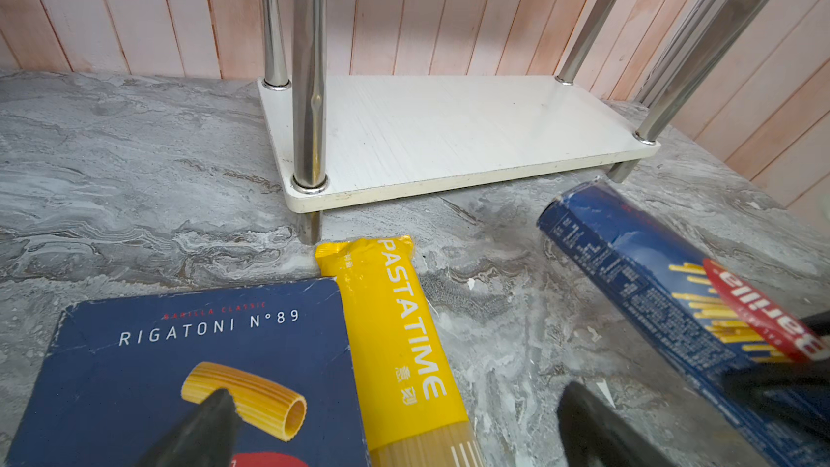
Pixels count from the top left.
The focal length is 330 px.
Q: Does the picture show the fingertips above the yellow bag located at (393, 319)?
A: No.
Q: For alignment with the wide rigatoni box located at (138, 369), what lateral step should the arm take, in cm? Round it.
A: Best guess: 12 cm left.
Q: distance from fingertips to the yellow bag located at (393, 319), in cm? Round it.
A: Looks like 15 cm.
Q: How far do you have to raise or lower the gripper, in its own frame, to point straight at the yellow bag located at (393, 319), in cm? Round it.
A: Move the gripper 8 cm down.
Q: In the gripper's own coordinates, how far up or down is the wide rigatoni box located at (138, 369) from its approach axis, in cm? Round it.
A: It's 5 cm down in the gripper's frame.
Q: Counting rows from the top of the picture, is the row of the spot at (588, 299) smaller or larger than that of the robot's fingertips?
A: The row number is smaller for the spot at (588, 299).
